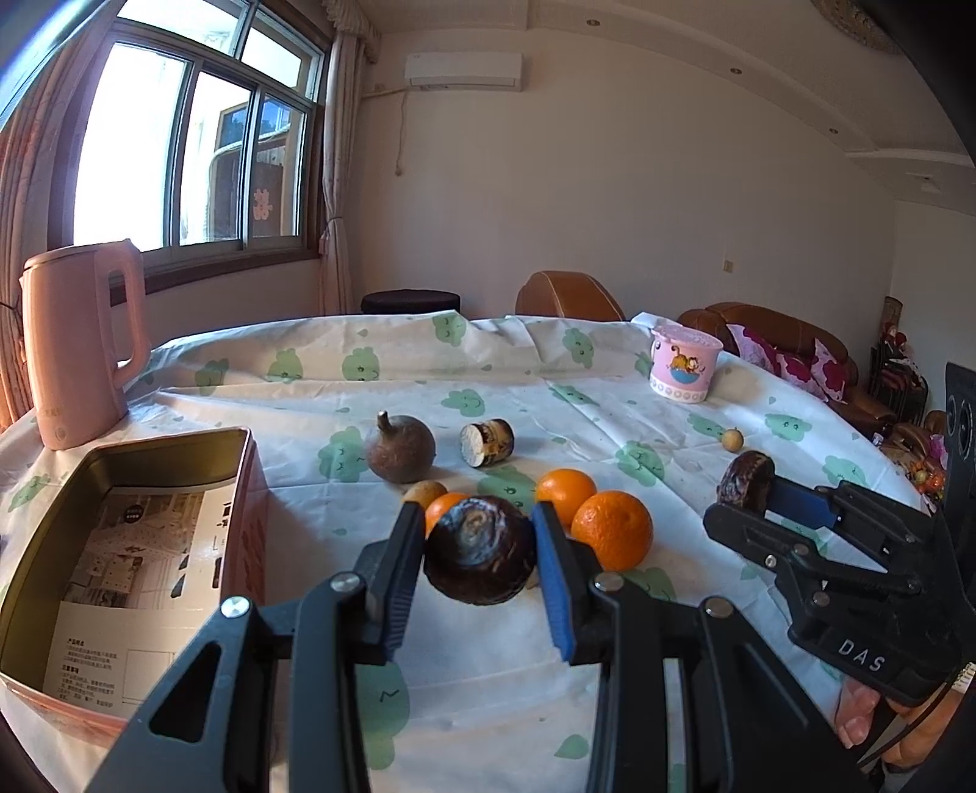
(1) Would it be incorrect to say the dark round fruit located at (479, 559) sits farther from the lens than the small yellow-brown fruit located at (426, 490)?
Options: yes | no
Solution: yes
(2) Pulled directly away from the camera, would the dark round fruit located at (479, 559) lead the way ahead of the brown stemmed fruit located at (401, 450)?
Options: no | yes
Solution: no
